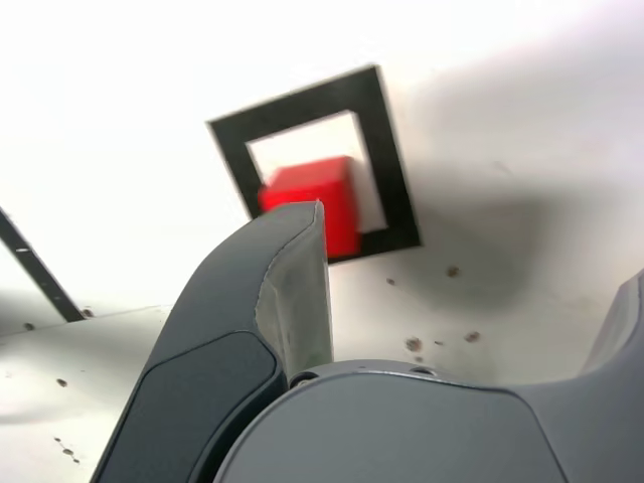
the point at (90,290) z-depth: 295 millimetres
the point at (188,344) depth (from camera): 73 millimetres
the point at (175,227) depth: 256 millimetres
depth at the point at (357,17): 183 millimetres
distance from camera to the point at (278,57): 197 millimetres
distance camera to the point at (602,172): 201 millimetres
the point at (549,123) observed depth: 193 millimetres
